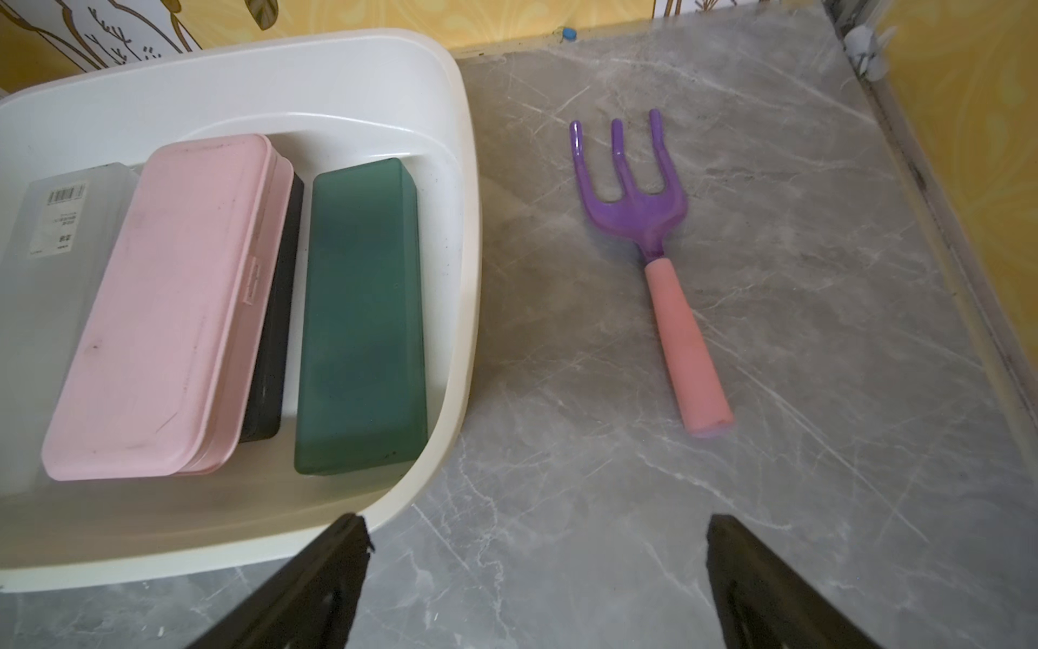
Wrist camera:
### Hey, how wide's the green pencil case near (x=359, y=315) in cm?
7.5 centimeters

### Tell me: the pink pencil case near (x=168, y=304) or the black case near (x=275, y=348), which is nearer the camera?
The pink pencil case

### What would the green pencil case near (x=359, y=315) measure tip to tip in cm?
19.8 centimeters

